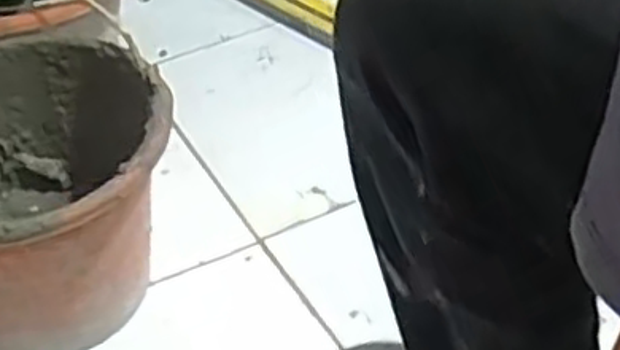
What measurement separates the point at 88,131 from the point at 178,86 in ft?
0.824

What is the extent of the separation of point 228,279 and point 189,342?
87 mm

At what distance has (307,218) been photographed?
0.983 metres

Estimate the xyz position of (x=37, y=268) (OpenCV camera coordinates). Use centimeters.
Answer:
(-20.8, 7.1, 72.9)

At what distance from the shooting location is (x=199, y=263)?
3.056ft

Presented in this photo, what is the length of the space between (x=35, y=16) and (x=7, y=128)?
0.112 meters

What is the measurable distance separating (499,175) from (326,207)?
545 millimetres

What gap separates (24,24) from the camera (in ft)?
3.017

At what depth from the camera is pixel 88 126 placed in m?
0.955

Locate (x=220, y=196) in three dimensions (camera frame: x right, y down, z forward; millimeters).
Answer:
(-89, 21, 958)

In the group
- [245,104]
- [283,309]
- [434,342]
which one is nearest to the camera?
[434,342]

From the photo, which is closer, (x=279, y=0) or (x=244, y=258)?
(x=244, y=258)

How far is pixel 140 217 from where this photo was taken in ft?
2.627

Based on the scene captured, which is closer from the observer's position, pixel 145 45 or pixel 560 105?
pixel 560 105

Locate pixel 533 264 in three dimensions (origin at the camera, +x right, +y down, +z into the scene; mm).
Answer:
(110, 45, 491)

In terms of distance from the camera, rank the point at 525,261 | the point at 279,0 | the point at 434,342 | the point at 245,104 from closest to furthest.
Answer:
the point at 525,261, the point at 434,342, the point at 245,104, the point at 279,0

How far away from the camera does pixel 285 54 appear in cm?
123.7

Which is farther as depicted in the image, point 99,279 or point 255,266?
point 255,266

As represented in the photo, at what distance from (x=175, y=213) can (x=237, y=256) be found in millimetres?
74

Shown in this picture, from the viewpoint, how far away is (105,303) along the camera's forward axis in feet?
2.695

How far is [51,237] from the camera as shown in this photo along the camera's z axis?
0.705 m

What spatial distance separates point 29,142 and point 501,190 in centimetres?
59.8

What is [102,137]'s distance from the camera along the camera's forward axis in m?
0.966
